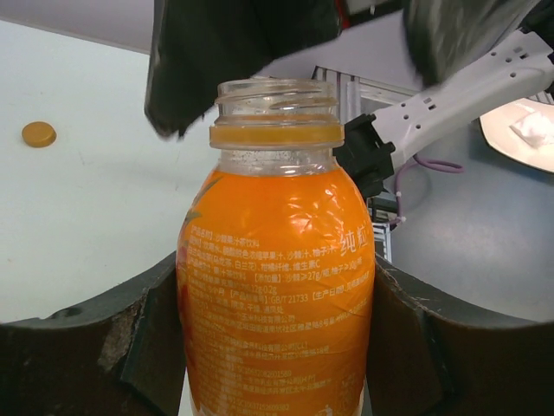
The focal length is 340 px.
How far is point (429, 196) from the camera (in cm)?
57.4
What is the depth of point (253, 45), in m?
0.16
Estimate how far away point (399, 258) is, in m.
0.50
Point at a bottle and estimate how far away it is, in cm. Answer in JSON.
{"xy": [275, 251], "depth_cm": 8.4}
